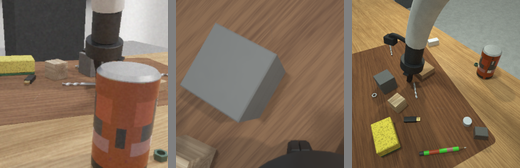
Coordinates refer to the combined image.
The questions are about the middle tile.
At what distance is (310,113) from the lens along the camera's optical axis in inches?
5.92

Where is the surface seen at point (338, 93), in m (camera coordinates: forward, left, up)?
(0.145, -0.079, -0.009)

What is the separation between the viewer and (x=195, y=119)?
0.185 m

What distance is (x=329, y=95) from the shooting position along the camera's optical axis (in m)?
0.148

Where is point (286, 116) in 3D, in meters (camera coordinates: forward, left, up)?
(0.157, -0.028, -0.034)

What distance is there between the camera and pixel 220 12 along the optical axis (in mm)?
198

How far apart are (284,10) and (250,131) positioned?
0.138 m

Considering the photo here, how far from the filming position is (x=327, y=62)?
0.153 m

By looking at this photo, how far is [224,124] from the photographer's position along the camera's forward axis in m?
0.174

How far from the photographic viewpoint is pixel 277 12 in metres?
0.177

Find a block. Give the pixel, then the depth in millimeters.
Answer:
[233,74], 117 millimeters

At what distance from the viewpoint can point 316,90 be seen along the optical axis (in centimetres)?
15.2
